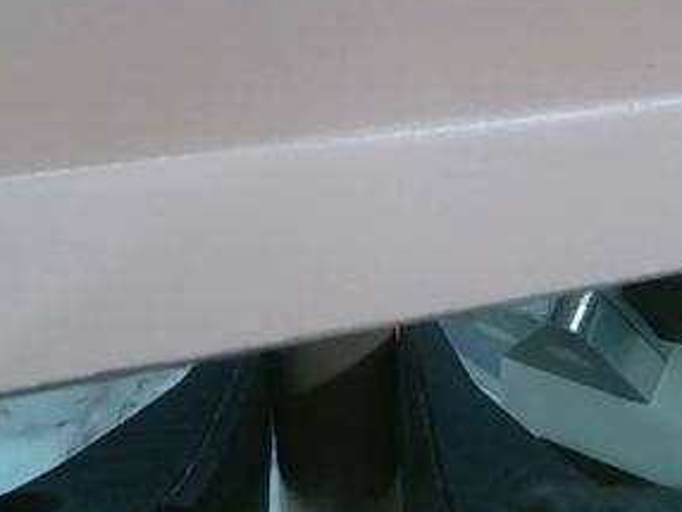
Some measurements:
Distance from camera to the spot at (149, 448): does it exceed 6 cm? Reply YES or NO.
YES

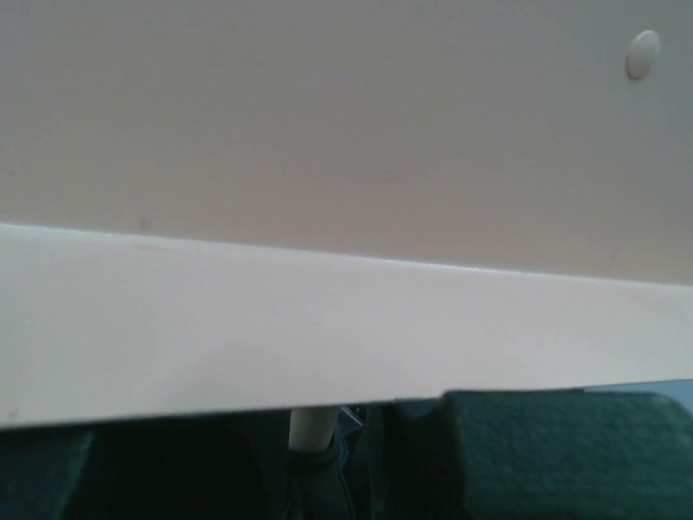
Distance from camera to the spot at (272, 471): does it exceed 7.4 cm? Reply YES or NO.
NO

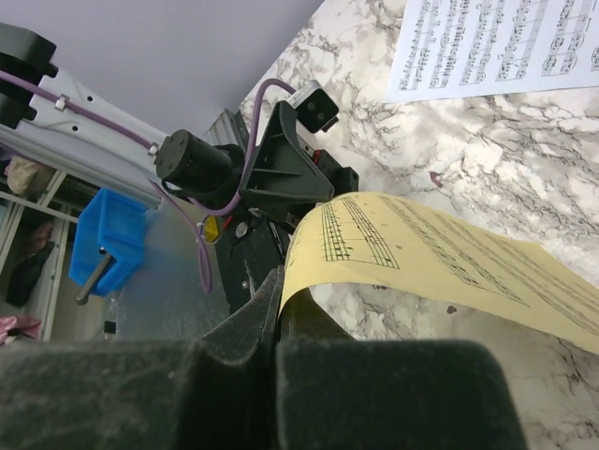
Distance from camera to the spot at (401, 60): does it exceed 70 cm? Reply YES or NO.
NO

